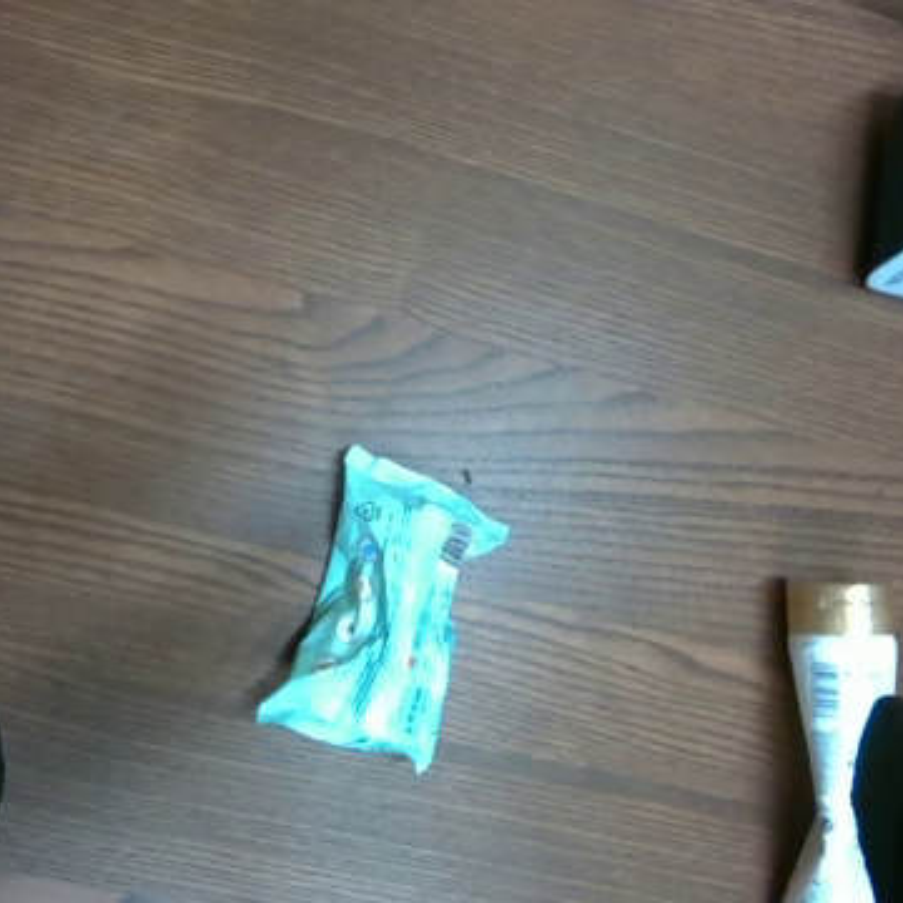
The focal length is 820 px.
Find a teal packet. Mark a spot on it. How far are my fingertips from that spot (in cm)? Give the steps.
Where the fingertips would meet: at (409, 742), depth ≈ 9.5 cm
Teal packet: at (357, 701), depth ≈ 34.8 cm
Ahead = object depth - fingertip depth = 34.8 - 9.5 = 25.3 cm
Right of the fingertips ≈ -2.5 cm
Down from the fingertips ≈ 7.2 cm
Total distance = sqrt(ahead^2 + right^2 + down^2) = sqrt(25.3^2 + (-2.5)^2 + 7.2^2) = 26.4 cm
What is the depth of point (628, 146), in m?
0.43
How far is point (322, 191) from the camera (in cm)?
39.9
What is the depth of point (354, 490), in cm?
36.8
